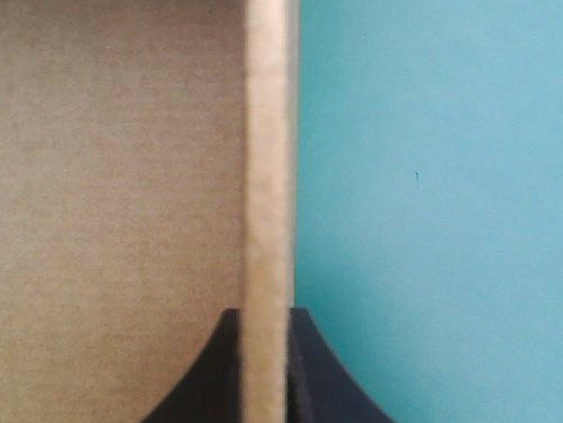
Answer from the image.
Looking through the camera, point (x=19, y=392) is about 158 mm away.
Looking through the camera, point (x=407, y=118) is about 385 mm away.
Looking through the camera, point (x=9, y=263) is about 157 mm away.
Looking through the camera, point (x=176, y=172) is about 153 mm away.
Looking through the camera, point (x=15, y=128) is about 156 mm away.
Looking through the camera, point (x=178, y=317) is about 154 mm away.
